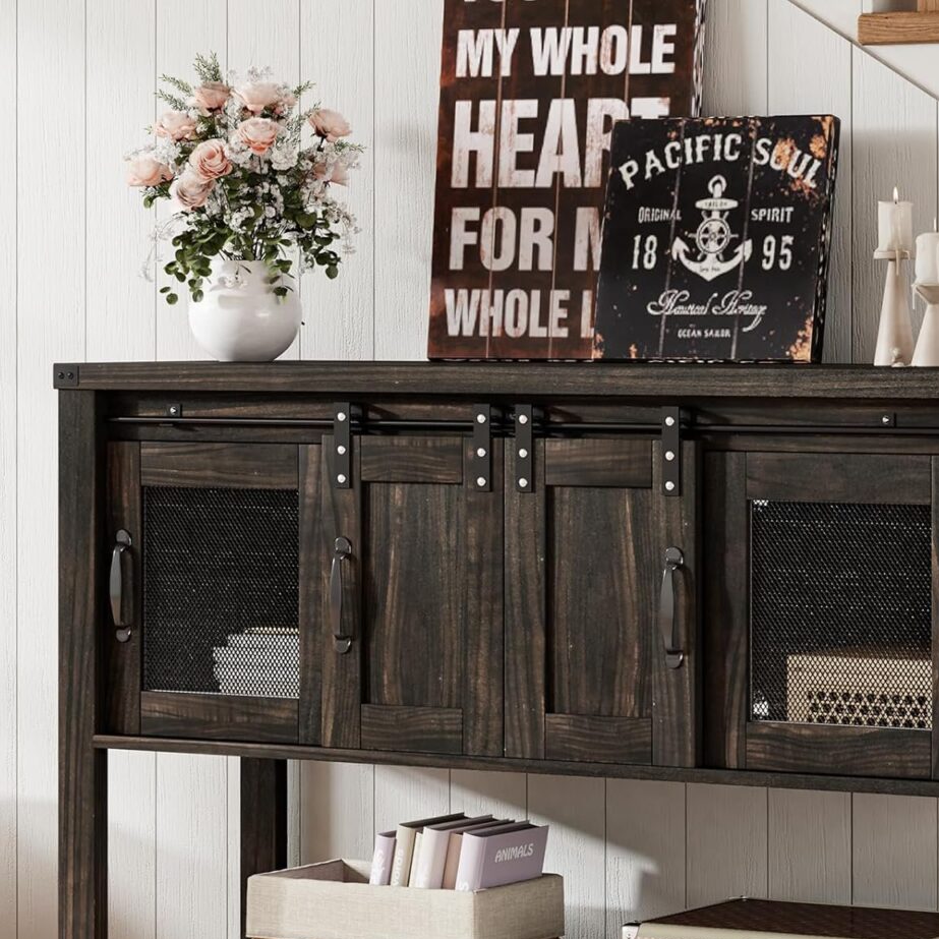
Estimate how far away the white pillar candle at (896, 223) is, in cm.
539.5
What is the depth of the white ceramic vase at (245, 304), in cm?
578.9
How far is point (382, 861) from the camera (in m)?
5.703
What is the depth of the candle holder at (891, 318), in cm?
534.6
